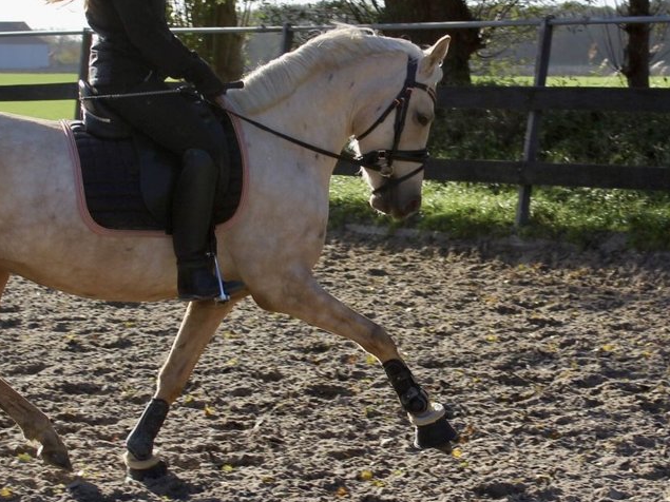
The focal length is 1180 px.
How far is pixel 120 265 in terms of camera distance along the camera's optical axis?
524cm

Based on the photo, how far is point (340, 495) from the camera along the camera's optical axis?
16.6 ft

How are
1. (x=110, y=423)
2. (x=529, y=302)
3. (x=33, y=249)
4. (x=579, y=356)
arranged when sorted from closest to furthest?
(x=33, y=249)
(x=110, y=423)
(x=579, y=356)
(x=529, y=302)

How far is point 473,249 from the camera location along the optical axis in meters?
11.1

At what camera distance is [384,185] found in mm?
5827

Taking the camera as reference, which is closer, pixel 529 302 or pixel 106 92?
pixel 106 92

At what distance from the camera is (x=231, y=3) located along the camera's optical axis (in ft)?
63.4

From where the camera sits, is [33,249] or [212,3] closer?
[33,249]

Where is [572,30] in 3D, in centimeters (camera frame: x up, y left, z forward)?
(345, -370, 1850)

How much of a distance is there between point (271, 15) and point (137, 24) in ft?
43.2

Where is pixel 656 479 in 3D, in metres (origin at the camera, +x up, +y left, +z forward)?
(-1.00, -1.41, 5.26)

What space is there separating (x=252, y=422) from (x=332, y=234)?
612 cm

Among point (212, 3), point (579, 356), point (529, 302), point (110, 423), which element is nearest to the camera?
point (110, 423)

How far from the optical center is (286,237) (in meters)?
5.41

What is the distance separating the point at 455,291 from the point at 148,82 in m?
4.77

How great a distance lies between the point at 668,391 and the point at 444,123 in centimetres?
856

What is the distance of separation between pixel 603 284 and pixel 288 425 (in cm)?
444

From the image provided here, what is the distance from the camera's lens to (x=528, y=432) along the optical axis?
5.94 metres

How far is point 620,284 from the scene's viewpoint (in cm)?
968

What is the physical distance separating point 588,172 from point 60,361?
5.52 meters

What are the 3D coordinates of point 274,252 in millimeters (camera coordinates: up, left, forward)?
(-7, 275, 5390)

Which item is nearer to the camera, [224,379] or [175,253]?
[175,253]

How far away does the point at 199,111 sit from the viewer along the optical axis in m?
5.28
